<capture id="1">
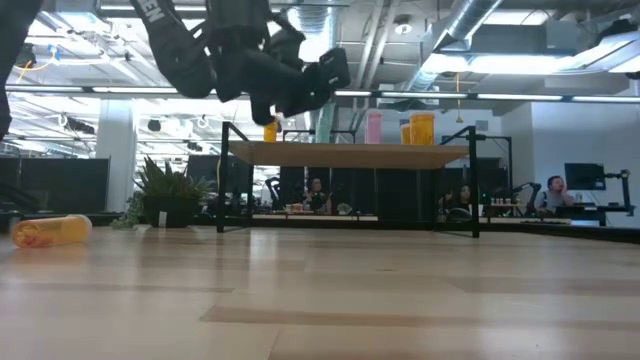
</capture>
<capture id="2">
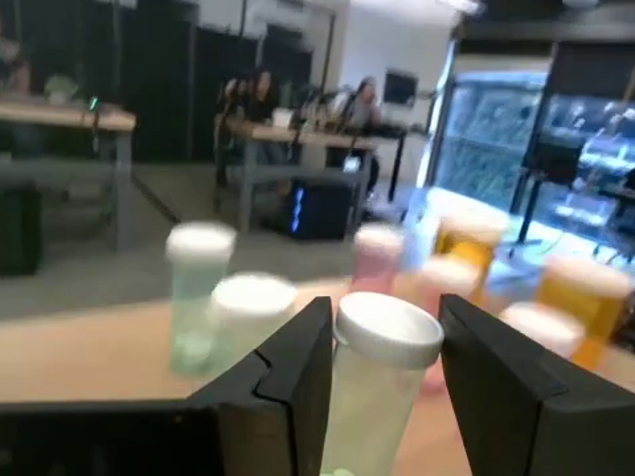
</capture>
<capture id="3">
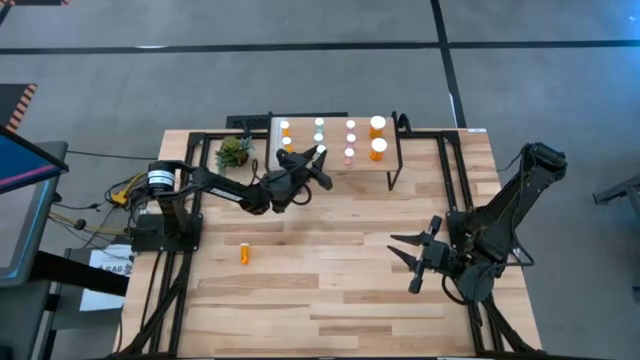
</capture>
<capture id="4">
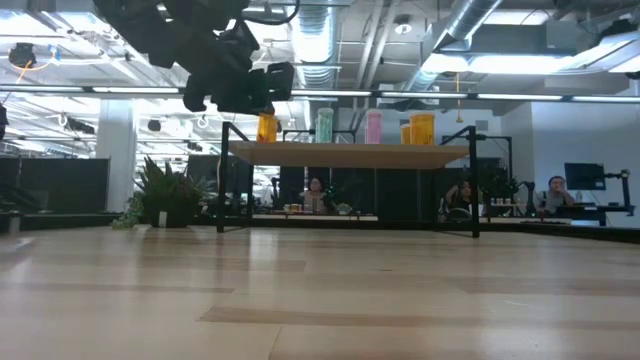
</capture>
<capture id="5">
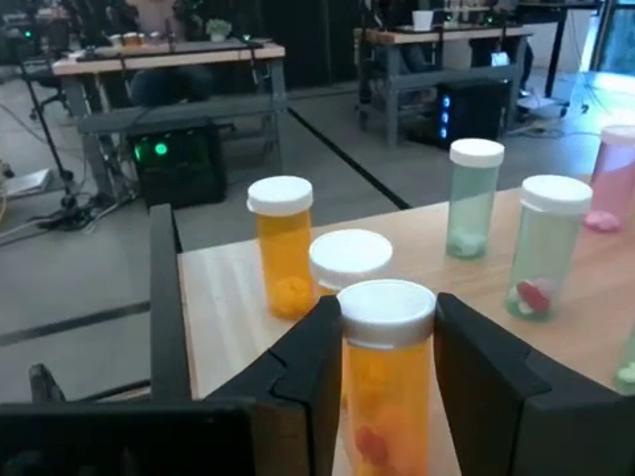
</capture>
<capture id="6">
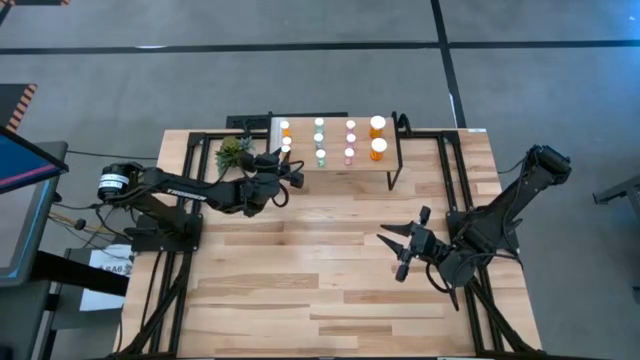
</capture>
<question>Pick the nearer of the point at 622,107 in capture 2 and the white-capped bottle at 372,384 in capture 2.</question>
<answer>The white-capped bottle at 372,384 in capture 2.</answer>
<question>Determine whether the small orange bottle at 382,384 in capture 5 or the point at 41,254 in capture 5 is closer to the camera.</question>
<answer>The small orange bottle at 382,384 in capture 5.</answer>
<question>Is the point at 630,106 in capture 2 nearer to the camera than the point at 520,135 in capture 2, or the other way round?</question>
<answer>The point at 630,106 in capture 2.</answer>
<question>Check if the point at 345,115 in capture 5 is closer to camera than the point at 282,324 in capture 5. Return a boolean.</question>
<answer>False</answer>
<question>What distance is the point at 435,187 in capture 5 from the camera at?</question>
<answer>~2.65 m.</answer>
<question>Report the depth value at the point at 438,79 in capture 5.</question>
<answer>~3.11 m.</answer>
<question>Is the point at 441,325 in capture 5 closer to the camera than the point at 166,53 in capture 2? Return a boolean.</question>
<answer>True</answer>
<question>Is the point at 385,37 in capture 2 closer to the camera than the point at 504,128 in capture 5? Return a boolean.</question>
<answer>False</answer>
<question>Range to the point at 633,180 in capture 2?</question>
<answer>~3.41 m.</answer>
